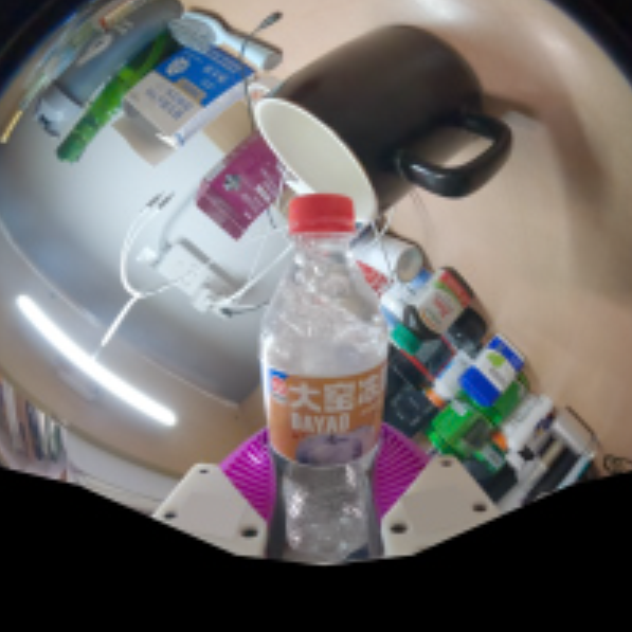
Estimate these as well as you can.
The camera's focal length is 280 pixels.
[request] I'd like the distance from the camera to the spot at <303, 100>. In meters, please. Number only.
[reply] 0.09
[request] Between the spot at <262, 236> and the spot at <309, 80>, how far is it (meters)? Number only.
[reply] 0.52
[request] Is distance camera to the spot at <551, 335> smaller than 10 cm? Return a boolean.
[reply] False
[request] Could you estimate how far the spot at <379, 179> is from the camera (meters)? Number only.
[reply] 0.11
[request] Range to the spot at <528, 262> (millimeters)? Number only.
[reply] 179
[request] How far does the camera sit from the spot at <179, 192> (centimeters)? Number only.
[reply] 48
